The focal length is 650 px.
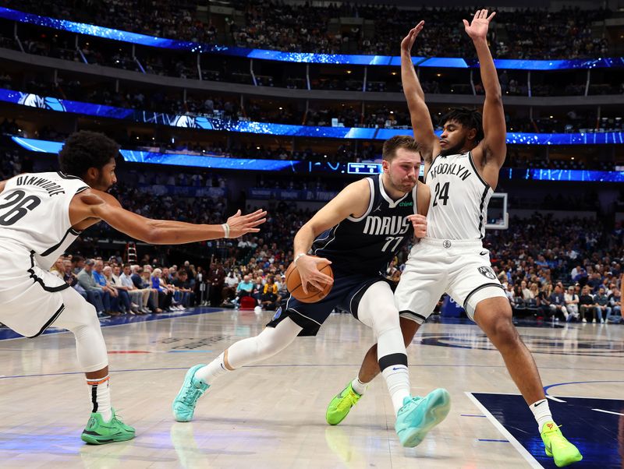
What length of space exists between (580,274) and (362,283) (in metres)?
22.9

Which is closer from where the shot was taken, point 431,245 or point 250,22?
point 431,245

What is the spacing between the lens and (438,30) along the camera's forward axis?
141ft

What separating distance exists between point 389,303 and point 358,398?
2.77ft

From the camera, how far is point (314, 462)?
330 centimetres

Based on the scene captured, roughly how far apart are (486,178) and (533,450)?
5.43 feet

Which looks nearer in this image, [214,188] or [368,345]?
[368,345]

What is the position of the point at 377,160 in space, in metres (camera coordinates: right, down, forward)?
(3.73, -4.17, 37.06)

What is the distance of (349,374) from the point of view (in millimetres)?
6664

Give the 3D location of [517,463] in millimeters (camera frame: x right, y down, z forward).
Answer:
(1062, 1187, 3383)

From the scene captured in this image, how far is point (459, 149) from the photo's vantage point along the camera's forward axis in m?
4.44

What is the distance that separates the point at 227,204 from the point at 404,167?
34.5 meters

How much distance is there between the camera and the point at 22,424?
3.94 meters

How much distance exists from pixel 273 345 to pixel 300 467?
123 centimetres

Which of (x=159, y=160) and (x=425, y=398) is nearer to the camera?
(x=425, y=398)

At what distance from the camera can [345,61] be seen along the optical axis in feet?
133

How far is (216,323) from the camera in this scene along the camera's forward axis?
45.1 ft

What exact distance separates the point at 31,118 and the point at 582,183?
32.4m

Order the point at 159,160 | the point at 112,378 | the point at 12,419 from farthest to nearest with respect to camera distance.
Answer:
the point at 159,160 > the point at 112,378 > the point at 12,419

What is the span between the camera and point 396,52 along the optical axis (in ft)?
132

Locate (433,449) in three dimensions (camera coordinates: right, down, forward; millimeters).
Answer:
(681, 1211, 3676)

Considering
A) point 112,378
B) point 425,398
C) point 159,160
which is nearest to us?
point 425,398

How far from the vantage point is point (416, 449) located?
3.67 meters
